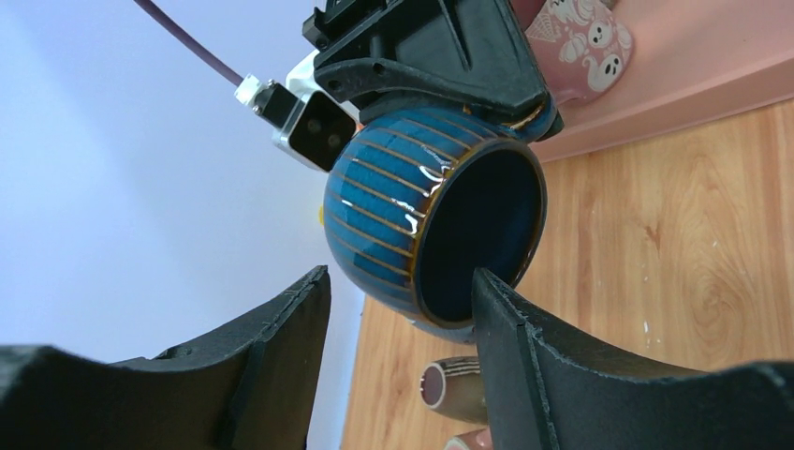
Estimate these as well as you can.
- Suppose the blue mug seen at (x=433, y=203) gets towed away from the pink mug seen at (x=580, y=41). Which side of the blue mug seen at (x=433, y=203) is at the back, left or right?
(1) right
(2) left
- (1)
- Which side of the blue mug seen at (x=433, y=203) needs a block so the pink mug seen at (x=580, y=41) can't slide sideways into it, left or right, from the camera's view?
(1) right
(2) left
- (1)
